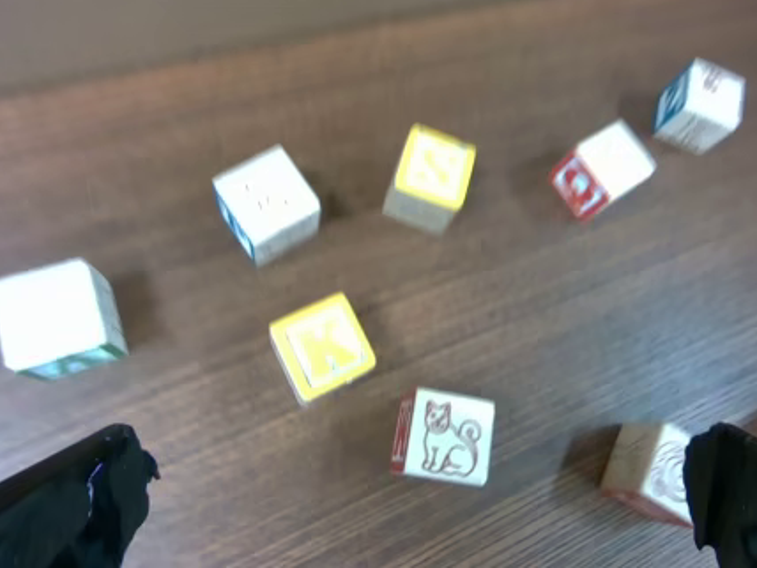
If the arm is centered on the yellow cube seen at (321, 344) and needs to be centered on the white cube seen at (53, 301), does it move left or right in the camera view? Answer in JSON.
Answer: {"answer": "left"}
After turning the printed photo 180 degrees, which side of the yellow cube seen at (321, 344) is the white cube seen at (53, 301) on, left or right? Answer in JSON.
Answer: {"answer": "right"}
